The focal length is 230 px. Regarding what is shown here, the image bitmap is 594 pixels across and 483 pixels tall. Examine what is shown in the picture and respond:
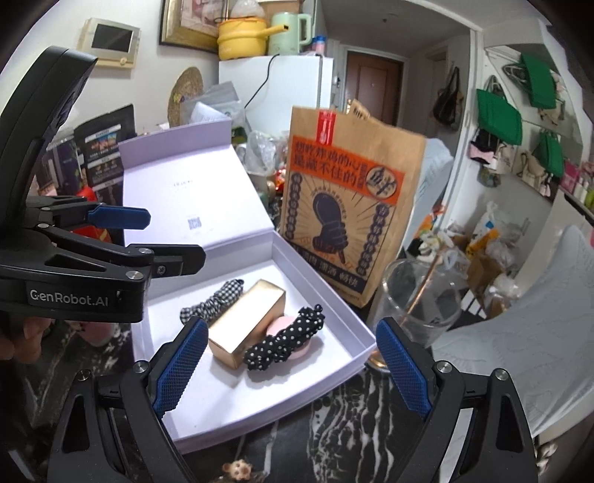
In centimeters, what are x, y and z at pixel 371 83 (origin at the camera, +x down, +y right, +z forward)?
(-266.5, 124.4, 270.7)

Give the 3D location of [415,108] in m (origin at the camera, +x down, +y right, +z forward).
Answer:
(-1.925, 1.635, 2.266)

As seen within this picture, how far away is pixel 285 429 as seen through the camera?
6.85 inches

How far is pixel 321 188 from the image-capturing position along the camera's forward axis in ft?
0.85

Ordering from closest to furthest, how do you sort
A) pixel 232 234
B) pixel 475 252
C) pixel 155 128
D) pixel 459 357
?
pixel 232 234 < pixel 459 357 < pixel 155 128 < pixel 475 252

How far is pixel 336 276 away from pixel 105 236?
1.309ft

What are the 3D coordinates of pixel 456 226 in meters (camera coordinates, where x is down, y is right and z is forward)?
(-0.243, 1.448, 1.636)

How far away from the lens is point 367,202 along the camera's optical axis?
9.02 inches

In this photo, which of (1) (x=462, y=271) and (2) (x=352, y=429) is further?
(1) (x=462, y=271)

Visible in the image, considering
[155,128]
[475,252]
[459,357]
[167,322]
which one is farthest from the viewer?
[475,252]

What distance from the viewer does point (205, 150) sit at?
38.5cm

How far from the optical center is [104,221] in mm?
135

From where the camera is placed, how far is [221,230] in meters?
0.31

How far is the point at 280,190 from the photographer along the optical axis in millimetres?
511

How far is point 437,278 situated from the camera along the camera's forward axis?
0.20 m

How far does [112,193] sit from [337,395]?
1.607 ft

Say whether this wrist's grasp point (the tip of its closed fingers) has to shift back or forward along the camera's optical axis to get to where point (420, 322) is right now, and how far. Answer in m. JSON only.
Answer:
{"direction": "forward", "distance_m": 0.026}

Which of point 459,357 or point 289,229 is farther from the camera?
point 459,357

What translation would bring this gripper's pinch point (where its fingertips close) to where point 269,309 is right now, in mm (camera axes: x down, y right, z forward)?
(23, -25, 108)

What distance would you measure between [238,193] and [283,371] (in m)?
0.27

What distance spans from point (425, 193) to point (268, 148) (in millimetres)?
358

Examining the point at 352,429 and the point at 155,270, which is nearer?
the point at 155,270

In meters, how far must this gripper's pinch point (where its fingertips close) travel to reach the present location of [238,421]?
0.10

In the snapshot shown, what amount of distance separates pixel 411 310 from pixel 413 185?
130 mm

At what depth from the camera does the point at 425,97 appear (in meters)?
1.91

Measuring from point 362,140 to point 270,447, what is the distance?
310 millimetres

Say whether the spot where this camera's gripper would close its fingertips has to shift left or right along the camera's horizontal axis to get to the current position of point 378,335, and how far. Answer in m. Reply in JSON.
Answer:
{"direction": "right", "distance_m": 0.043}
